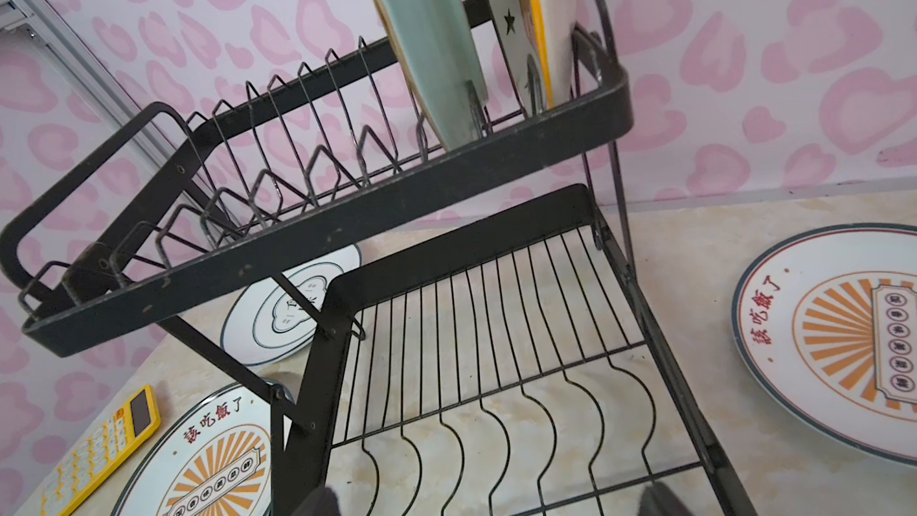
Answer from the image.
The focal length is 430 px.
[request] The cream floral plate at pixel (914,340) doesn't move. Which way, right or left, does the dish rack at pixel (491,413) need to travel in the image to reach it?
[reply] right
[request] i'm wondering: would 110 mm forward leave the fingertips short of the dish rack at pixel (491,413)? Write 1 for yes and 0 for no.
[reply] 1
